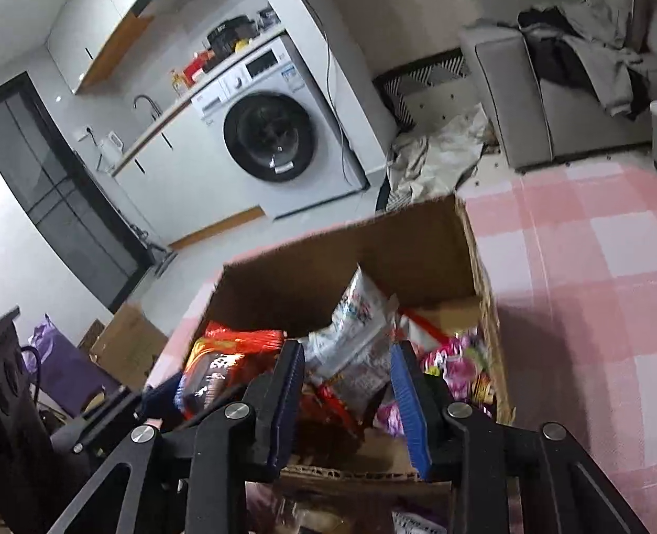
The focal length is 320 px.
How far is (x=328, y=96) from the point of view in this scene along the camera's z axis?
1482mm

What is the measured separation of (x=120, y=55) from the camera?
2214mm

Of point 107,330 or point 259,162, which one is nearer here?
point 107,330

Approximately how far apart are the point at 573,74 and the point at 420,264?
4.109 feet

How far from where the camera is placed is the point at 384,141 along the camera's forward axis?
65.98 inches

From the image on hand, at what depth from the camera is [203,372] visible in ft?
0.528

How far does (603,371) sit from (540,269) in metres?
0.124

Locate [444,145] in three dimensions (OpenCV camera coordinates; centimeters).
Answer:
(63.3, -67.6, 160.8)

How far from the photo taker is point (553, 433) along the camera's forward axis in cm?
6.2

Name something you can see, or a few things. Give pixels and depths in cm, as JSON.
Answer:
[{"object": "white bag", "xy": [358, 329], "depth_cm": 23.0}]

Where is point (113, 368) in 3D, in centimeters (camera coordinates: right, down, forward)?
(-110.7, 50.7, 131.6)

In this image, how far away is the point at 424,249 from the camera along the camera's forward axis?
236 millimetres

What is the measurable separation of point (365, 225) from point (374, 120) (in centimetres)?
160.1

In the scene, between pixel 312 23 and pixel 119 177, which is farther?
pixel 119 177

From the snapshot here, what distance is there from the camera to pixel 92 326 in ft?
5.028

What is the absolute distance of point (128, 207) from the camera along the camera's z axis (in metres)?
2.873

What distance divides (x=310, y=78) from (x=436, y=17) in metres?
0.992

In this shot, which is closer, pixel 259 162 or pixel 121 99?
pixel 259 162
